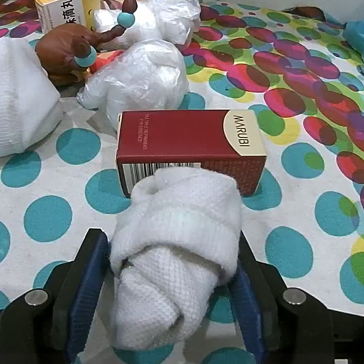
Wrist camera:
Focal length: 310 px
Q1. From the spot at pixel (259, 151), how far is the red MARUBI carton at (191, 145)?
A. 2.7 centimeters
B. 0.6 centimeters
C. 1.3 centimeters
A1. A

Q2. Tell me the distance from the camera to the red MARUBI carton at (191, 145).
A. 12.2 centimeters
B. 18.1 centimeters
A2. A

Q3. What is the range offset of the spot at pixel (114, 199) behind the spot at pixel (343, 329)?
A. 6.8 centimeters
B. 3.2 centimeters
A3. A

Q4. How far off is the spot at pixel (324, 311) from whoever took this picture?
A. 1.8 centimeters
B. 2.8 centimeters
C. 4.5 centimeters
D. 7.2 centimeters
A4. D

